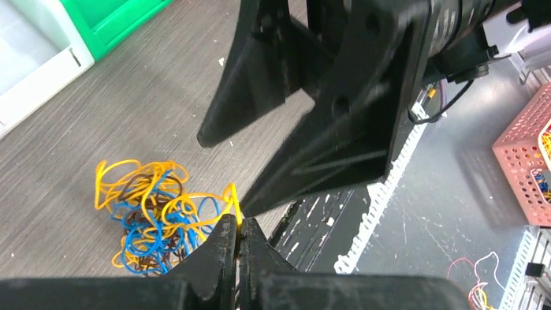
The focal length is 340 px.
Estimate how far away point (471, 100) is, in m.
0.652
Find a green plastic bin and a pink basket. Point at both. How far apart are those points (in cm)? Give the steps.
Green plastic bin: pixel (102, 9), depth ≈ 37.4 cm
Pink basket: pixel (518, 149), depth ≈ 62.2 cm
Gap across the image ≈ 67.9 cm
Depth gap = 62.2 - 37.4 = 24.8 cm
Distance = √(gap across the image² + depth gap²) = √(67.9² + 24.8²) = 72.3 cm
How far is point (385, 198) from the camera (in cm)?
53.2
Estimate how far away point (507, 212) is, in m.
0.668
